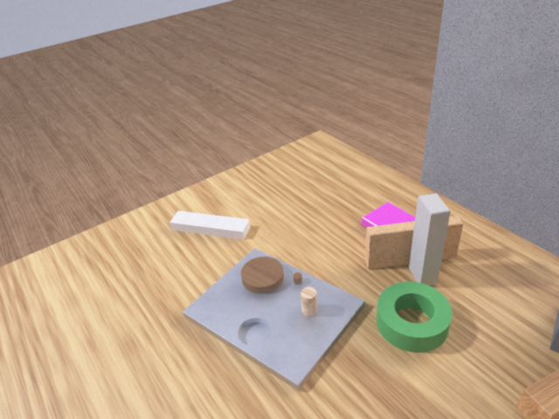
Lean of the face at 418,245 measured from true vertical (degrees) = 0
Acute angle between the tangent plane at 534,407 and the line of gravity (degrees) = 1
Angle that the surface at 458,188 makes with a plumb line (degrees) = 0
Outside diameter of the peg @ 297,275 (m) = 0.008
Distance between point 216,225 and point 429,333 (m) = 0.245
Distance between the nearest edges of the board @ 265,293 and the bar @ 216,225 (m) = 0.026
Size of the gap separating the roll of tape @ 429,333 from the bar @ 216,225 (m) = 0.163
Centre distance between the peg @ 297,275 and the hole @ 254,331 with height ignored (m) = 0.066
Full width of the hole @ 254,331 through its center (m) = 0.029
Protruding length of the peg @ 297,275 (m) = 0.008
